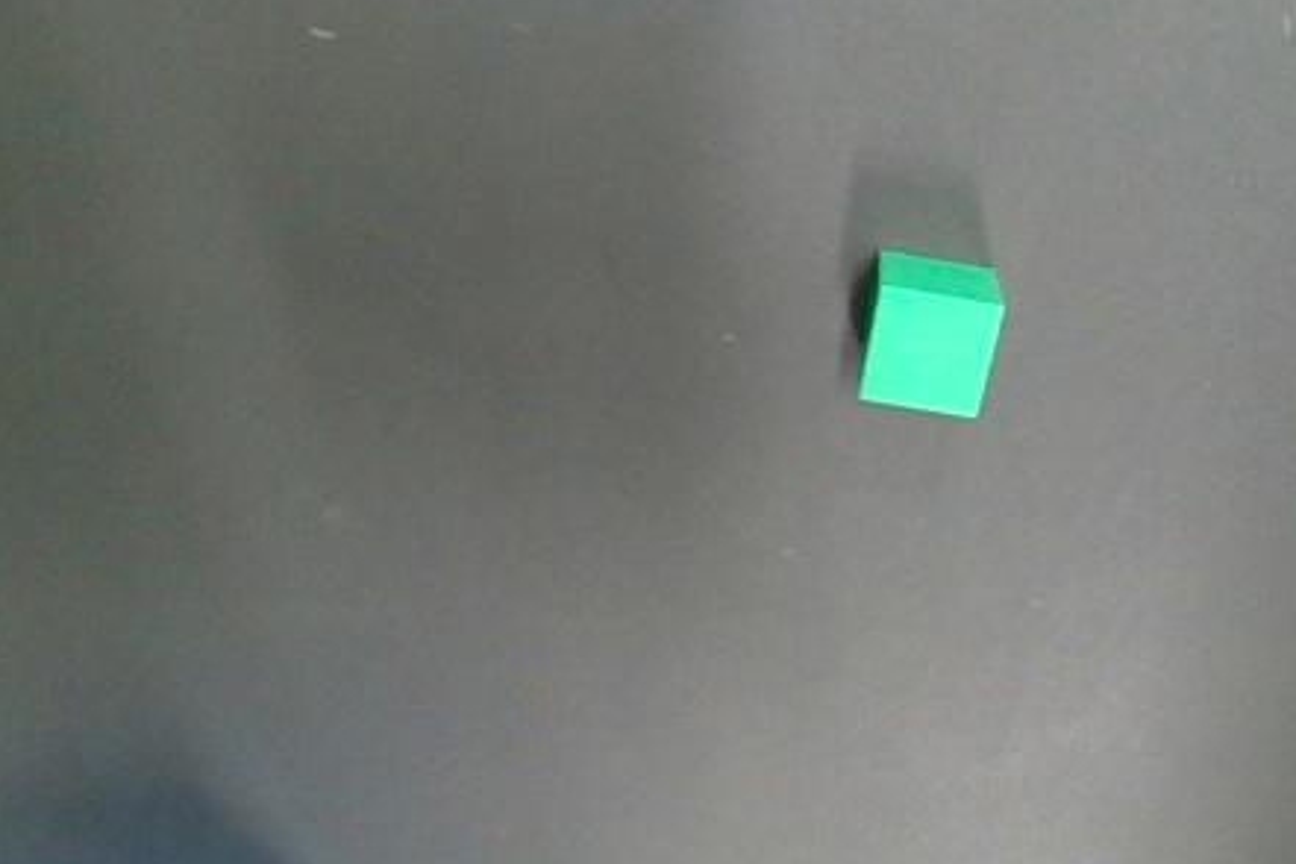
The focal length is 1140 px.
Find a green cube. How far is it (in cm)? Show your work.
Position in the image: (936, 333)
Edge pixels: (921, 410), (945, 262)
Apparent size = √((945 − 921)² + (410 − 262)²) = 150 px
Physical size ≈ 4.4 cm
Depth = focal length × physical size / apparent size = 1140 × 4.4 / 150 = 33.4 cm
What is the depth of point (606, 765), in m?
0.46
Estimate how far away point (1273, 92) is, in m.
0.32
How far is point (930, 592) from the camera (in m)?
0.41
